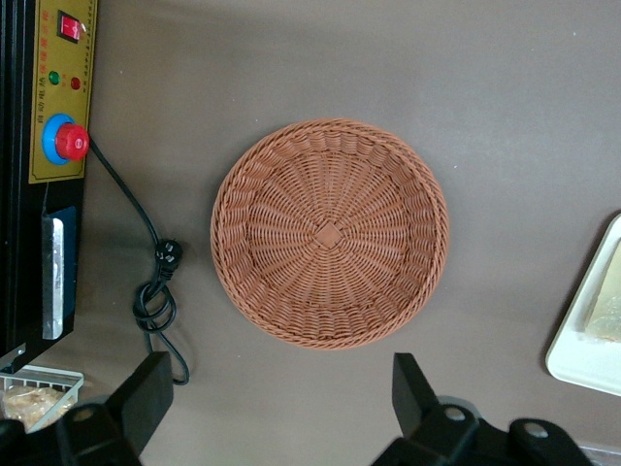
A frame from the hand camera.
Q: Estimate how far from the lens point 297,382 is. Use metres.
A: About 0.576 m
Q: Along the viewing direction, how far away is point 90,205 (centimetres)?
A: About 51.9 cm
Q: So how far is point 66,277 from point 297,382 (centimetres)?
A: About 35.2 cm
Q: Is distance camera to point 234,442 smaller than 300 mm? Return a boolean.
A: False
